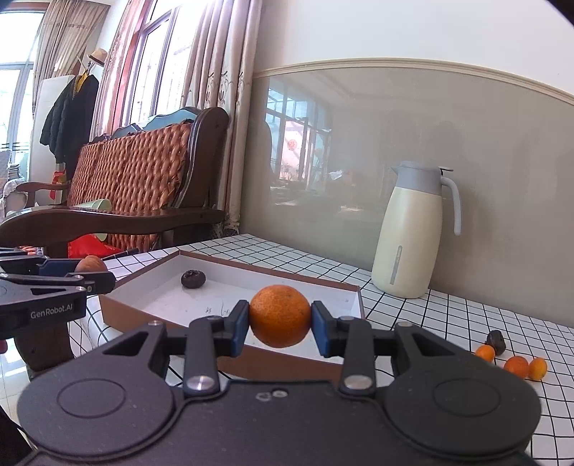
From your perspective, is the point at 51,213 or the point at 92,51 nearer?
the point at 51,213

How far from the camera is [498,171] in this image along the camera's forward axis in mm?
446

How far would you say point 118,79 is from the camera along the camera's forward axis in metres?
1.520

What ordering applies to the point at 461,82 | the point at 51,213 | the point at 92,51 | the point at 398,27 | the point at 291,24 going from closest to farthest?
the point at 51,213
the point at 461,82
the point at 398,27
the point at 291,24
the point at 92,51

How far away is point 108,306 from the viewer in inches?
11.04

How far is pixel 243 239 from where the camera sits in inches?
30.50

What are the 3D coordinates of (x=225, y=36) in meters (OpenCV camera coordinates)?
(-0.202, -0.766, 0.757)

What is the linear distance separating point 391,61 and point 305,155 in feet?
1.226

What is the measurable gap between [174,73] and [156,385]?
1.736 m

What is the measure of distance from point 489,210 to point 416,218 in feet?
0.726

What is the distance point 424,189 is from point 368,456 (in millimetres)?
514

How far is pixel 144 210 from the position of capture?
818 millimetres

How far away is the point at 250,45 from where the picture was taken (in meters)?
0.726

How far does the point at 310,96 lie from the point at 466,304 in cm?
68.6

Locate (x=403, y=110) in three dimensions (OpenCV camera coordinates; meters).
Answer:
(0.306, -0.333, 0.559)

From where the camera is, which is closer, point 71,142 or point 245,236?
point 245,236

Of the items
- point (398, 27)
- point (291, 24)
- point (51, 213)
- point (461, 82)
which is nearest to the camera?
point (51, 213)

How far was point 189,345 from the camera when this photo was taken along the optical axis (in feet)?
0.247

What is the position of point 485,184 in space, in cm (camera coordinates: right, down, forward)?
(46.8, -13.7, 47.2)

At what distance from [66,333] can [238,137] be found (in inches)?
28.75

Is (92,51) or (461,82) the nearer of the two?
(461,82)

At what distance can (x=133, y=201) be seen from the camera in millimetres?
877

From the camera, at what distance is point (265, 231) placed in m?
0.856
